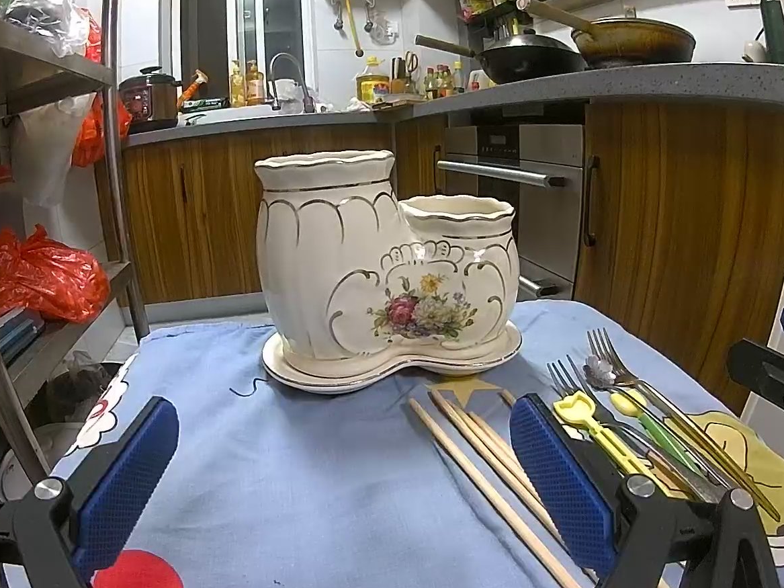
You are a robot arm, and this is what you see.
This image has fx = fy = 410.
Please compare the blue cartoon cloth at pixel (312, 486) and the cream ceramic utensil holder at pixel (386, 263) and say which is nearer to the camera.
The blue cartoon cloth.
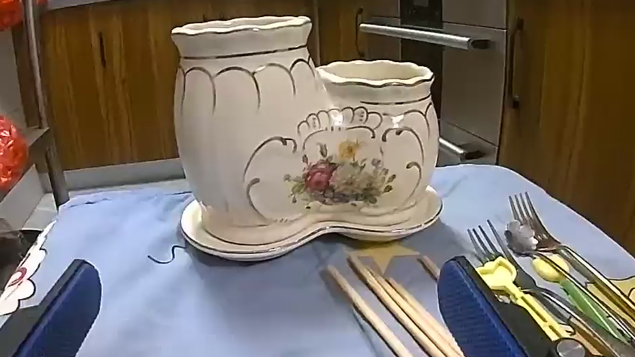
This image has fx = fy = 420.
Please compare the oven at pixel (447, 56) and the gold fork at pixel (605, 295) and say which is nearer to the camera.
The gold fork.
